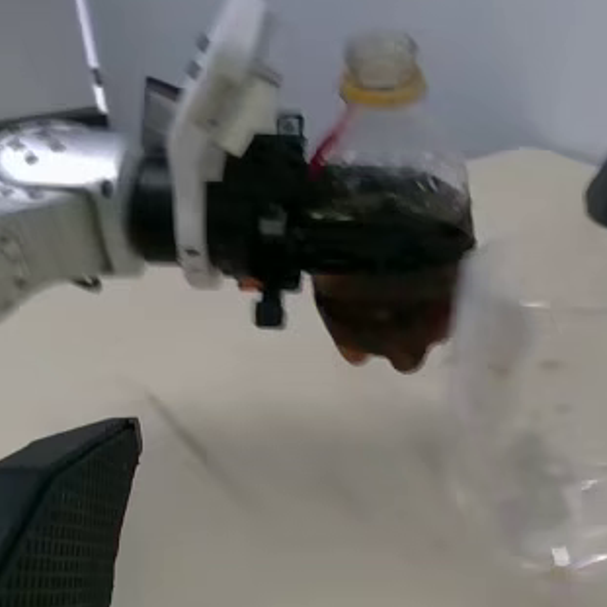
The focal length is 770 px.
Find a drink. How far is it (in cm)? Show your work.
Pixel: (391, 282)
Edge pixels: (375, 354), (412, 40)
Apparent size = √((412 − 375)² + (354 − 40)²) = 316 px
Physical size ≈ 12.7 cm
Depth = focal length × physical size / apparent size = 770 × 12.7 / 316 = 30.9 cm
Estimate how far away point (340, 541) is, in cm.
36.5
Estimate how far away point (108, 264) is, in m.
0.335
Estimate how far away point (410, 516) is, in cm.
37.4
